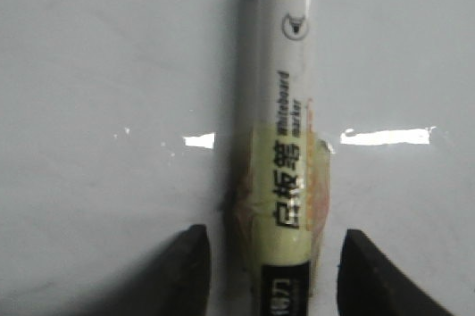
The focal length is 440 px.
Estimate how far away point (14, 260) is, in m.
0.109
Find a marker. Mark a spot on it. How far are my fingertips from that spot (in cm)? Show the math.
Where the fingertips would meet: at (274, 259), depth ≈ 11.6 cm
Marker: at (284, 138), depth ≈ 9.9 cm
Forward = object depth - fingertip depth = 9.9 - 11.6 = -1.7 cm
Right of the fingertips ≈ 0.2 cm
Down from the fingertips ≈ -3.2 cm
Total distance = sqrt(forward^2 + right^2 + down^2) = sqrt((-1.7)^2 + 0.2^2 + (-3.2)^2) = 3.6 cm
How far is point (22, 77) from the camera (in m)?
0.106
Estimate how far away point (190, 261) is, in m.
0.092
